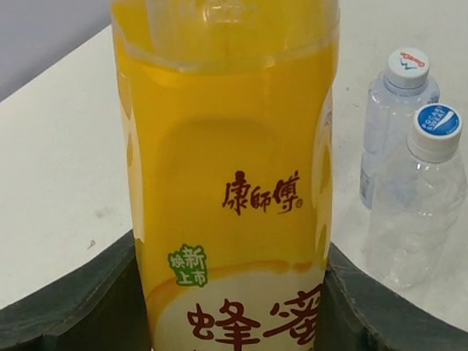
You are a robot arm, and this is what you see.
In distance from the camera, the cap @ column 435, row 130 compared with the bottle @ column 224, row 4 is farther.
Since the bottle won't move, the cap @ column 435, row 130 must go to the left in the image to meet it.
